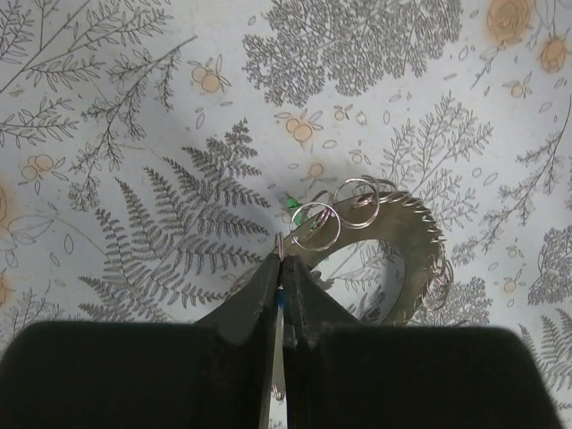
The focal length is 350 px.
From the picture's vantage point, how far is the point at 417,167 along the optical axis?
0.726 feet

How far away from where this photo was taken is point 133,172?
20.3 centimetres

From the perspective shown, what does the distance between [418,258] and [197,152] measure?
0.156 meters

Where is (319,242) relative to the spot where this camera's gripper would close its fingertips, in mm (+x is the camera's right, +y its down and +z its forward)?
(23, -4, 66)

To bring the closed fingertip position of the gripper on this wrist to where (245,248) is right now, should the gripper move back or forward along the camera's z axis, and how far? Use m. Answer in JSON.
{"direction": "forward", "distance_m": 0.072}

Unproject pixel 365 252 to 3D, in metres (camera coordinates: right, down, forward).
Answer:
(0.052, 0.022, 0.231)

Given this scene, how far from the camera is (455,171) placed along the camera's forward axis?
0.737 ft

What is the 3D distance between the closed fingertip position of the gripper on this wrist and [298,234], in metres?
0.065

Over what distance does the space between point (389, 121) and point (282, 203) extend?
82mm

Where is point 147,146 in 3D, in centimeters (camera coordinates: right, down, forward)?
(-8.2, -4.2, 20.0)

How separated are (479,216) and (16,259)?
0.296 metres

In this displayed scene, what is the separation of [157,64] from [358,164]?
0.130m

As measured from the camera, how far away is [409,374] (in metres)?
0.030

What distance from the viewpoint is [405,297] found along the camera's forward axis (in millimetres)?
239

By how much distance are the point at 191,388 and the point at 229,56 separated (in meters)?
0.194

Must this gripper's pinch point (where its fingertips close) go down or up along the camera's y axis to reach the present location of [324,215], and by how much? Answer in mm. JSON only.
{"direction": "up", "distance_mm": 21}

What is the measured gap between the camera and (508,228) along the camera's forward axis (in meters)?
0.239

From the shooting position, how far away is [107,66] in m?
0.189

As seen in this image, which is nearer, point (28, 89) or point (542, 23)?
point (28, 89)

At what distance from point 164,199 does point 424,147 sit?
0.164 m

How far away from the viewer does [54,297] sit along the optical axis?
0.704 feet

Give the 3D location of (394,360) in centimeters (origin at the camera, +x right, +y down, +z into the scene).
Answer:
(1.0, 1.3, 3.1)

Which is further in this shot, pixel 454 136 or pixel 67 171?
pixel 454 136

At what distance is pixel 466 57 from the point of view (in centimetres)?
20.9
